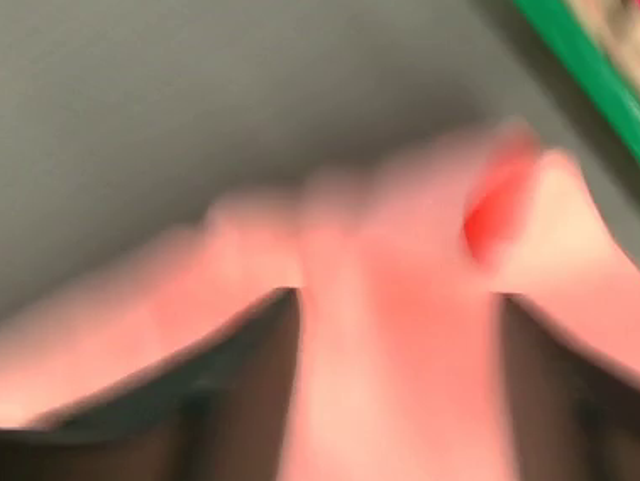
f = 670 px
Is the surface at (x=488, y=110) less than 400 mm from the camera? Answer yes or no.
Yes.
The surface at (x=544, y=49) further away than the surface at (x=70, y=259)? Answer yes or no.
No.
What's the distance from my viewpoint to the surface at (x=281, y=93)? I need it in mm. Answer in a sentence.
The depth is 311 mm.
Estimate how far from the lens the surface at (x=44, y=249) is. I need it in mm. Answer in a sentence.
That's 366 mm.
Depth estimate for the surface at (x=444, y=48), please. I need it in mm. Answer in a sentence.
It's 284 mm away.
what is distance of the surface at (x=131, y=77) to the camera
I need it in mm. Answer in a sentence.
Its depth is about 333 mm.
